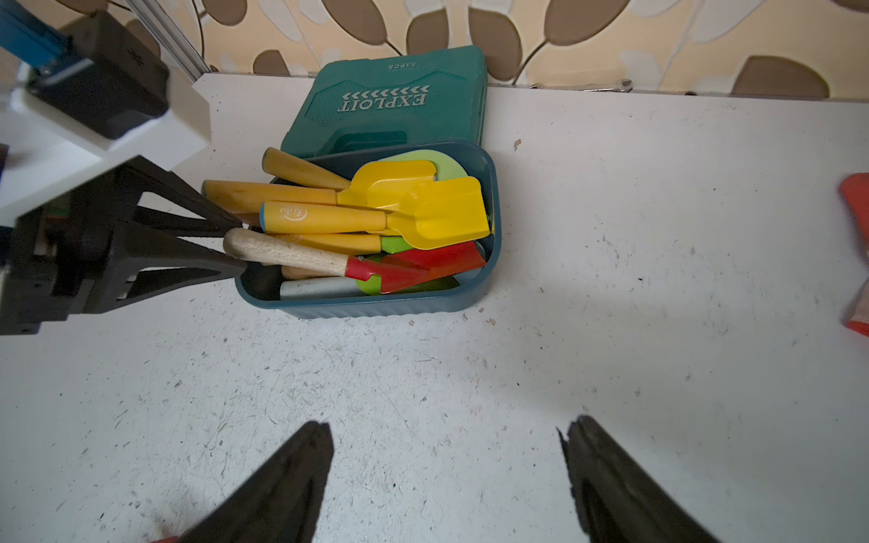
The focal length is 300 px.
**left or right to line up w/ the dark teal storage box located at (x=258, y=283)?**
Left.

**Along the approach vector, what's the offset from the TCP to the red shovel located at (x=417, y=266)? (Unit: cm)**
18.1 centimetres.

**Must the end effector translate rightward to align with the red shovel located at (x=417, y=266)?**
Nope.

